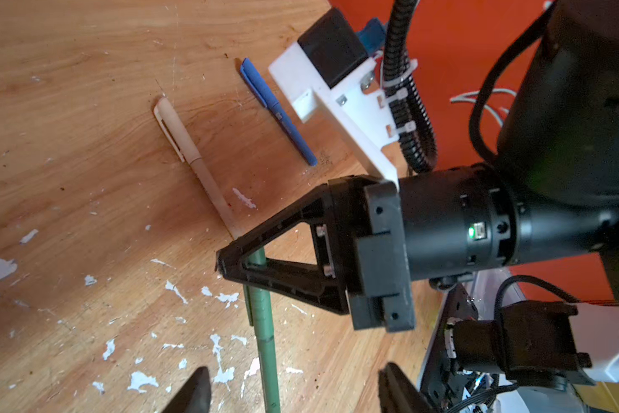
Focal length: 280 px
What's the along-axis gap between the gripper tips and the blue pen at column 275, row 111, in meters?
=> around 0.287m
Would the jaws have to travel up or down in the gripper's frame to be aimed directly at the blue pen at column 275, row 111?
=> up
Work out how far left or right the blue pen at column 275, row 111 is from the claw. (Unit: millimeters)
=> left: 15mm
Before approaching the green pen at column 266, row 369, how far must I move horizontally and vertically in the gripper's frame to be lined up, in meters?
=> left: 0.016m and down: 0.083m
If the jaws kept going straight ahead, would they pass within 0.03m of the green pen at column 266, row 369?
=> no
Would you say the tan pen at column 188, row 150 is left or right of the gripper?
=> left
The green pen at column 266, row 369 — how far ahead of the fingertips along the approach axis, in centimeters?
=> around 6.7cm
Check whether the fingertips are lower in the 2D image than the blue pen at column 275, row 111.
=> yes
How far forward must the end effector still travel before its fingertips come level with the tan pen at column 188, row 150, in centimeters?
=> around 18.8cm
